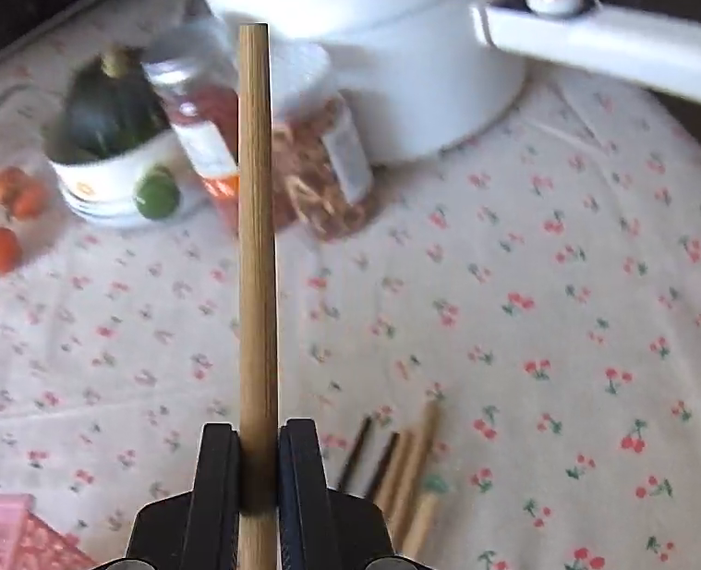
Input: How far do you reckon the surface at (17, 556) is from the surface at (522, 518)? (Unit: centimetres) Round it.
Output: 22
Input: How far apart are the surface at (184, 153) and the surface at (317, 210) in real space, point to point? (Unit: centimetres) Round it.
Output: 10
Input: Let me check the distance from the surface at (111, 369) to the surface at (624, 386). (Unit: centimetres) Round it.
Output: 31
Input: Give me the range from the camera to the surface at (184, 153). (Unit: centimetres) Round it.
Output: 46
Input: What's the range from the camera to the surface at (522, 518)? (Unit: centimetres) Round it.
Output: 29
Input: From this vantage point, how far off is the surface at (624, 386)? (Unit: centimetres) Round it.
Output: 32
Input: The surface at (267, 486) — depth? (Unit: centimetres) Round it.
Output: 11
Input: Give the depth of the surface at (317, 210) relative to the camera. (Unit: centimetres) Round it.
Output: 44
